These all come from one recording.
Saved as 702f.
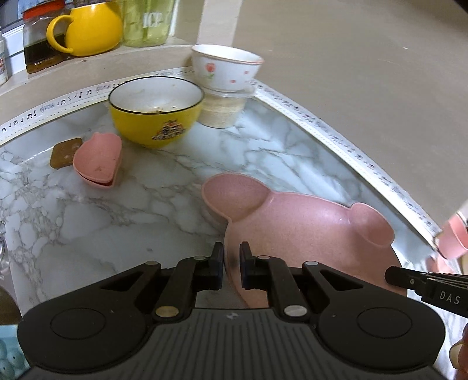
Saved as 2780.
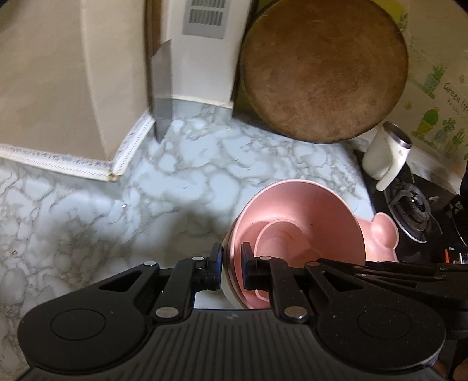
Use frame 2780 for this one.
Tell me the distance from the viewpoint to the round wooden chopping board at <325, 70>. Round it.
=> 0.35 meters
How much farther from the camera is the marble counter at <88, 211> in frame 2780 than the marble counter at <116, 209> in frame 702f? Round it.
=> 0.08 meters
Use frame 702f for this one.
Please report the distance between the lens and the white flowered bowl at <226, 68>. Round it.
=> 0.26 meters
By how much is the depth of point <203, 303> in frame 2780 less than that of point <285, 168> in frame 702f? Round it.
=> 0.06 meters
